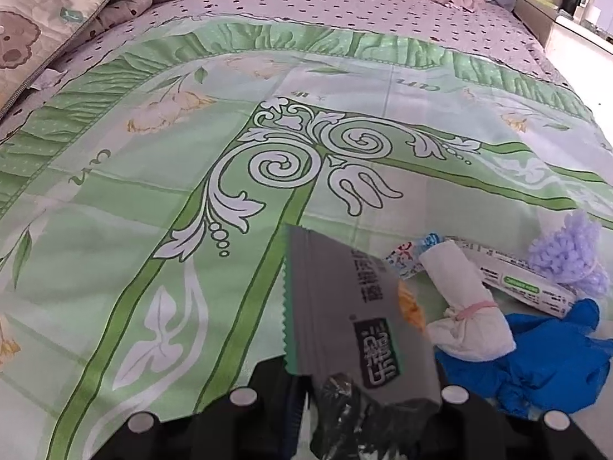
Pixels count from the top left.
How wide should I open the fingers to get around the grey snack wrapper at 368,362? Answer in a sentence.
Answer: Side to side, the width of the grey snack wrapper at 368,362 is about 36 millimetres.
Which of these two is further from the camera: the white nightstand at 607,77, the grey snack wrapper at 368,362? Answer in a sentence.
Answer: For the white nightstand at 607,77 versus the grey snack wrapper at 368,362, the deeper object is the white nightstand.
